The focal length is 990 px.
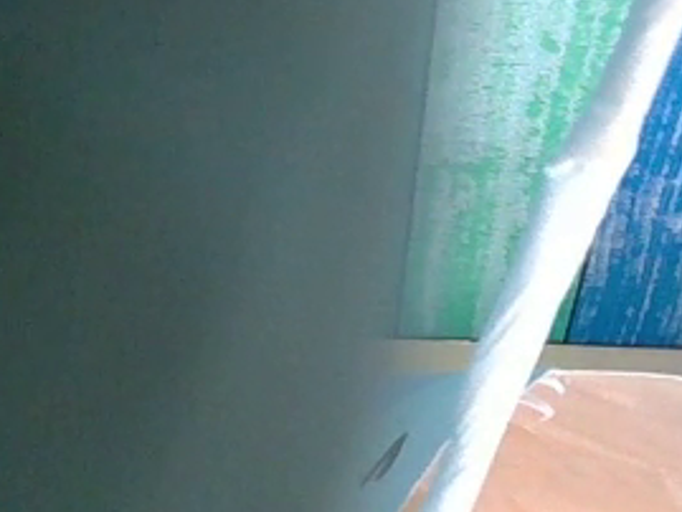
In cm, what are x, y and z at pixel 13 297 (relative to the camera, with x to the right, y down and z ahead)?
(-14.7, 1.9, 44.1)

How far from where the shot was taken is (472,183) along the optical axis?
1.607 ft

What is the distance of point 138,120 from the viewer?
0.488 meters

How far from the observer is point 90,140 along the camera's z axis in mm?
480

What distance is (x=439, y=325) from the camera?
54.6 cm

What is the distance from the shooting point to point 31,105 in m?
0.487

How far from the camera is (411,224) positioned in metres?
0.504

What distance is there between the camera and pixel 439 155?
0.480m

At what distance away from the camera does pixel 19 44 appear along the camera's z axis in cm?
49.9

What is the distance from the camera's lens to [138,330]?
0.433 m
